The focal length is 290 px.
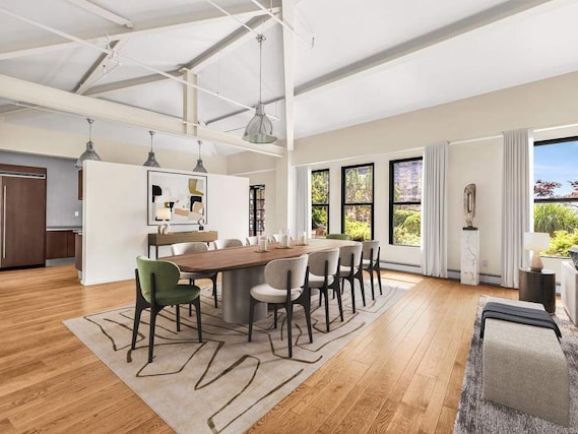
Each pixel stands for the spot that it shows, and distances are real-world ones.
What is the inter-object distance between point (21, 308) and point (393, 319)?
4.67 meters

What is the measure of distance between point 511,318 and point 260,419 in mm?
2110

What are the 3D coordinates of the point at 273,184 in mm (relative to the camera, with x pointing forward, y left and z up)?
(8632, 469, 979)

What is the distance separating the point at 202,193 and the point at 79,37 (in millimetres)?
3736

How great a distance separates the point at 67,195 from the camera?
281 inches

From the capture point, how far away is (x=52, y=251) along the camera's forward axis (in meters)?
6.77

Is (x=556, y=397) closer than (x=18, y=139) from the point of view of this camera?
Yes

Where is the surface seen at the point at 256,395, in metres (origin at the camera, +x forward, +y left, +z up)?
(1.92, 0.22, -1.20)

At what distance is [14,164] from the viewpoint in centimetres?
640

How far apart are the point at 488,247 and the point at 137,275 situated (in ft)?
18.3

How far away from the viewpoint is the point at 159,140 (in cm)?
803

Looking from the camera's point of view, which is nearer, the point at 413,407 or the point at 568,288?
the point at 413,407

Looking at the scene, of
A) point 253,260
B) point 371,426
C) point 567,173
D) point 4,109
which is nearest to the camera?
point 371,426

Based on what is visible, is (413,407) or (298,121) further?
(298,121)

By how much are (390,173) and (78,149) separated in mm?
7302

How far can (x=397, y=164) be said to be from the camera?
250 inches

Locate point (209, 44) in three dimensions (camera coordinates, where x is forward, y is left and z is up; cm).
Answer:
(464, 129, 281)

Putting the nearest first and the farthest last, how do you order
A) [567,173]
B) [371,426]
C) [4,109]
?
1. [371,426]
2. [567,173]
3. [4,109]

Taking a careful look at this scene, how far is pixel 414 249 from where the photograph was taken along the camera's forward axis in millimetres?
6101

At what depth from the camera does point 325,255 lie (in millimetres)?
2989

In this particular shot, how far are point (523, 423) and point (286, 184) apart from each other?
666cm

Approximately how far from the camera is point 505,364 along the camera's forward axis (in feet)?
6.07

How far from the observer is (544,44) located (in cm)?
397
